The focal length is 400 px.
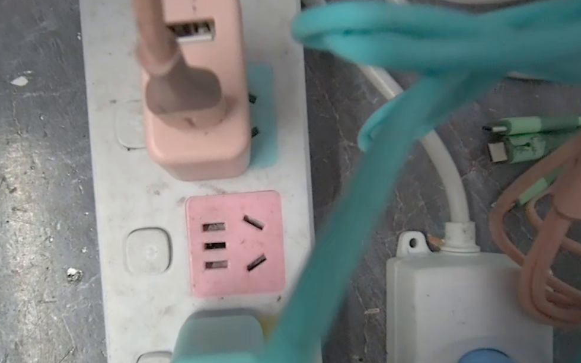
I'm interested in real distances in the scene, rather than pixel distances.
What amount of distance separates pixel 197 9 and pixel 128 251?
3.12 inches

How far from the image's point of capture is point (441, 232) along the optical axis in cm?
18.3

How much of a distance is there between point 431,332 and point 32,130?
0.18m

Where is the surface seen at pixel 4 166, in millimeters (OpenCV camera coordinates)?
(-123, -6, 155)

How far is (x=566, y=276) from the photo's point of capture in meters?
0.19

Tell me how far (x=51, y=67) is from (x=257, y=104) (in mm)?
93

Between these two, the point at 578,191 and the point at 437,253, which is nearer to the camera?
the point at 578,191

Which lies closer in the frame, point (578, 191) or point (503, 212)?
point (578, 191)

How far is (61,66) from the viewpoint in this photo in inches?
6.34

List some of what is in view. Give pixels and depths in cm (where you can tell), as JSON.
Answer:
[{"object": "teal plug", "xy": [200, 362]}, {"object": "pink plug", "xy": [200, 153], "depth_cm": 10.5}]

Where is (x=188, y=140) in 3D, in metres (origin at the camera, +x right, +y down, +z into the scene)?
(-0.028, -0.010, 0.103)

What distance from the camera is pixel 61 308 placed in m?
0.16

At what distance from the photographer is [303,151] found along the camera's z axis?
0.480 ft

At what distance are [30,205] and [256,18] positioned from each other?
0.12 m

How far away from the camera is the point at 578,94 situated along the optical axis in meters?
0.20

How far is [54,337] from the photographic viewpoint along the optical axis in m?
0.15

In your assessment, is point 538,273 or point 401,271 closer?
point 538,273

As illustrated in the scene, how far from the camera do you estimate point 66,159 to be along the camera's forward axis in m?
0.16
